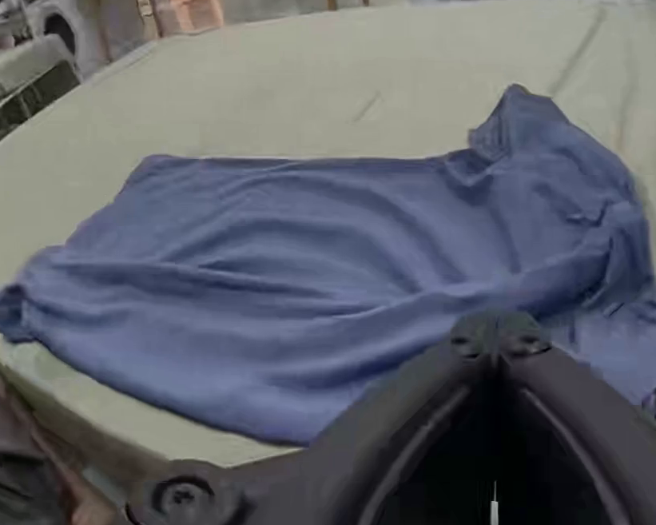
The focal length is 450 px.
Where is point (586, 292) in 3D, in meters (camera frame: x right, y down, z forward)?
(0.171, 0.029, 0.277)

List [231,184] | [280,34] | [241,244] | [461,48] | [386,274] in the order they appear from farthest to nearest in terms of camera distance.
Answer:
[280,34], [461,48], [231,184], [241,244], [386,274]

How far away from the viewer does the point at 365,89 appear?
680 mm

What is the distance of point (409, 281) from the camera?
0.356 m

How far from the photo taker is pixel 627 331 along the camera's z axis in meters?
0.249

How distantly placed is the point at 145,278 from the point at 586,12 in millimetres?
961

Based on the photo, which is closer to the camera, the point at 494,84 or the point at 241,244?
the point at 241,244

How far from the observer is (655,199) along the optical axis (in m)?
0.333

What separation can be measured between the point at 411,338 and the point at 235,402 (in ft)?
0.429

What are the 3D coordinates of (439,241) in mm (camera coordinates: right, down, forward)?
(92, -17, 374)

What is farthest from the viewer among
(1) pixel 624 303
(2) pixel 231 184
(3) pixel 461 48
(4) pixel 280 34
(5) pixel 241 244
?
(4) pixel 280 34

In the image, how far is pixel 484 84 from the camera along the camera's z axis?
1.946ft

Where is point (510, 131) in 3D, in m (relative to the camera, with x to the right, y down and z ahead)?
(0.190, -0.135, 0.434)

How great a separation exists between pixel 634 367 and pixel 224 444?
0.265 m

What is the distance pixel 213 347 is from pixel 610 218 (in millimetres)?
334

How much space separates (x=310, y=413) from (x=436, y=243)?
0.174 m

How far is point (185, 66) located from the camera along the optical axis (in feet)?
3.455

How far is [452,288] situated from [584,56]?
540mm

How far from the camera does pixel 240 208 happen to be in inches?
19.44

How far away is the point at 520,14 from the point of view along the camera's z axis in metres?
0.818

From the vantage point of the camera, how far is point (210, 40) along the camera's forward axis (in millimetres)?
1219

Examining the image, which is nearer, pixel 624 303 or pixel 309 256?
pixel 624 303

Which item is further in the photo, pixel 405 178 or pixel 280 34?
pixel 280 34
